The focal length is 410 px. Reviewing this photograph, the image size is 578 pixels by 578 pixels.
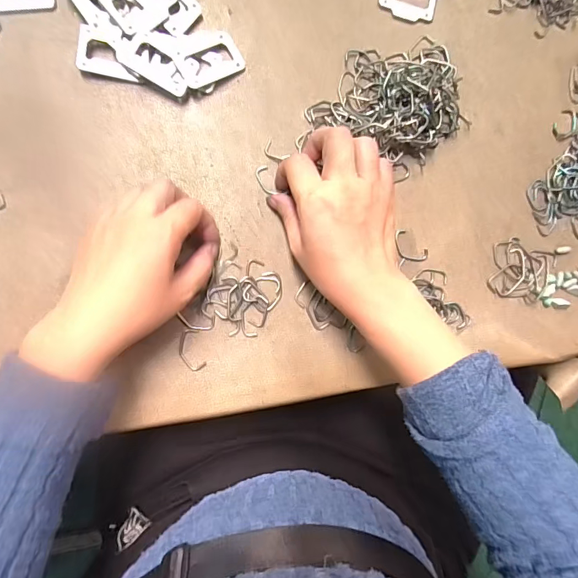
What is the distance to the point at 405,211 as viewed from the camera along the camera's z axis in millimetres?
343

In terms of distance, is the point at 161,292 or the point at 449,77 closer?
the point at 161,292

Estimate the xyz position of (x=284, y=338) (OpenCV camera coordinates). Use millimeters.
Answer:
(-4, 39, 329)

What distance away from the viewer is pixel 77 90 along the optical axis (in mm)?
313

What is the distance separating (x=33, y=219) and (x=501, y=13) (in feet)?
1.430

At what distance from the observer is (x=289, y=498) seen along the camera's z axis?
0.987ft

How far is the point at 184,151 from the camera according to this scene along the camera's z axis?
1.059 feet

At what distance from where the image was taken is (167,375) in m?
0.318

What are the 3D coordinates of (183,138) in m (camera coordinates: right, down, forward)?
(-0.084, -0.121, 0.323)

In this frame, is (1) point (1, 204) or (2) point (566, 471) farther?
(1) point (1, 204)

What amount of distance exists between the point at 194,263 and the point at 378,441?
236 mm

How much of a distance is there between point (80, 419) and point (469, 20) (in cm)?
43.8

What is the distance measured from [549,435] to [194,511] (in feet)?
0.816

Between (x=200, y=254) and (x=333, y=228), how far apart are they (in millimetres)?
100

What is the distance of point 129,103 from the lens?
0.316 m

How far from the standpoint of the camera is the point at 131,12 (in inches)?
12.12

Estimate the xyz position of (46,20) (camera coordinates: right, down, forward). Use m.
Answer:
(-0.188, -0.208, 0.310)

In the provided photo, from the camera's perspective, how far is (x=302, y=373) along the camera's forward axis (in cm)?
32.9

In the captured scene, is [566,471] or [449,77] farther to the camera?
[449,77]

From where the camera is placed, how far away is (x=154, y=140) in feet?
1.049

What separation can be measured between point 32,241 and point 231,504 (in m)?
0.244
